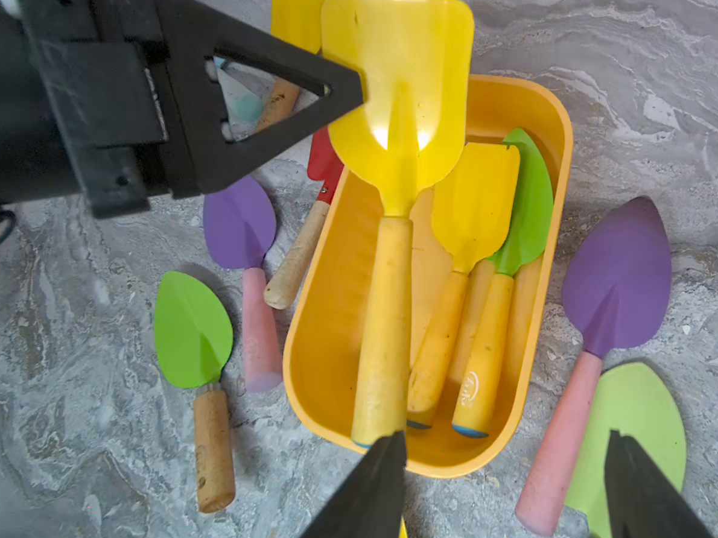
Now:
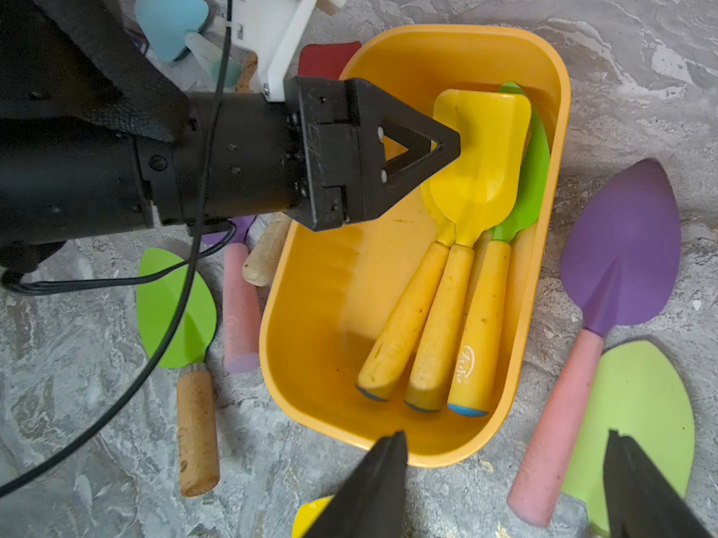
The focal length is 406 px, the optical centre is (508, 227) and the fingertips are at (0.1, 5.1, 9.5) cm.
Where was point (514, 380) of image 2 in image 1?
[522, 400]
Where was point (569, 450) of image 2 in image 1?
[572, 464]
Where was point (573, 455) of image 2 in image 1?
[575, 469]
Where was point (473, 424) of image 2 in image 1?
[479, 441]
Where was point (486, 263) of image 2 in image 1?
[490, 296]
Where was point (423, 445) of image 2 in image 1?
[431, 456]
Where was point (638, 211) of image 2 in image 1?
[632, 243]
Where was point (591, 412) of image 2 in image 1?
[592, 429]
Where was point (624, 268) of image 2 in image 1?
[620, 295]
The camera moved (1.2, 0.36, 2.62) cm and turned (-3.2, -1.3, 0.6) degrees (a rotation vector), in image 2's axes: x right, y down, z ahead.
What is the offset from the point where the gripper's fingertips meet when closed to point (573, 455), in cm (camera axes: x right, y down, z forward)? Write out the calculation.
Same point in image 1: (575, 469)
Lens distortion: small, but non-square pixels can throw off triangulation
Estimated depth ≈ 25.2 cm
Right of the camera ≈ 4.0 cm
Down from the camera ≈ 13.3 cm
Offset = (right, down, depth) - fingertips = (4.0, 13.3, 25.2) - (0.1, 5.1, 9.5) = (3.9, 8.2, 15.7) cm
If I closed now, would that point be between the fingertips? no
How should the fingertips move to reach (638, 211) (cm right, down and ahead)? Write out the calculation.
Same point in image 1: (632, 243)
Lens distortion: small
Without the rotation = (632, 243) rotated by (3.2, 1.3, -0.6) degrees = (642, 219)
Shift in y = 219 - 211 = 8 px, too small to triangulate
Estimated depth ≈ 26.6 cm
Right of the camera = (x - centre x) × depth / focal length = (638 - 508) × 26.6 / 406 = 8.5 cm
Down from the camera = (y - centre y) × depth / focal length = (211 - 227) × 26.6 / 406 = -1.0 cm
Offset = (right, down, depth) - fingertips = (8.5, -1.0, 26.6) - (0.1, 5.1, 9.5) = (8.4, -6.1, 17.1) cm
If I closed now, would that point be between the fingertips? no
